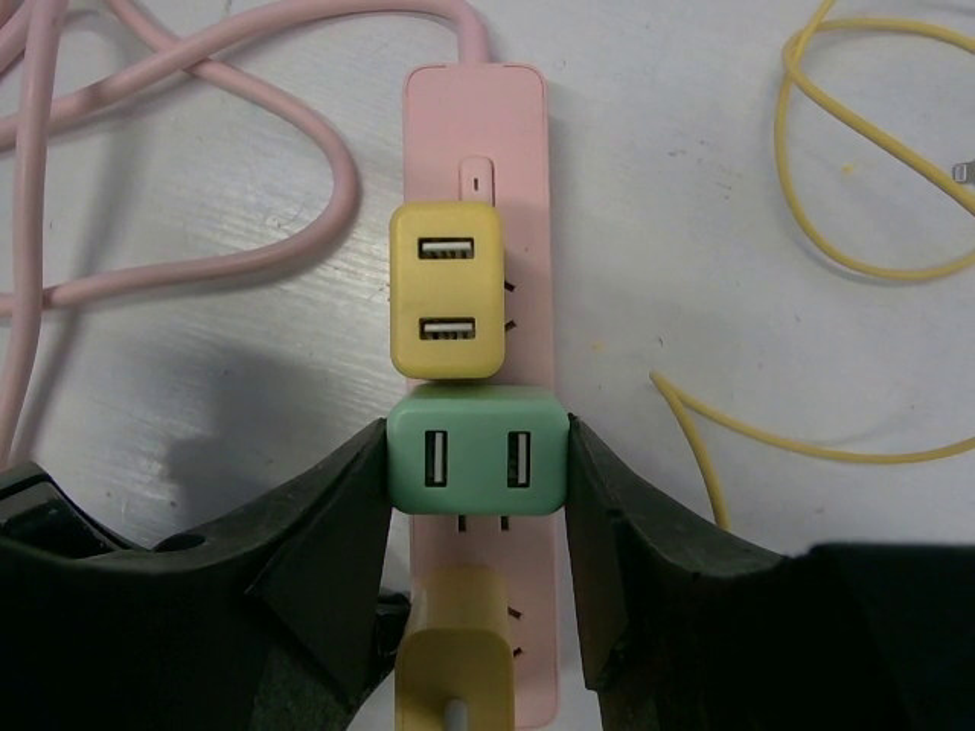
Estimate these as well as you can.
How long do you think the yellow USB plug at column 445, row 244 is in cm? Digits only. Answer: 3.6
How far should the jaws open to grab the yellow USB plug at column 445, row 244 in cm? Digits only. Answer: 2.3
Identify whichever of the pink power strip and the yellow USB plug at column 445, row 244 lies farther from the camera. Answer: pink power strip
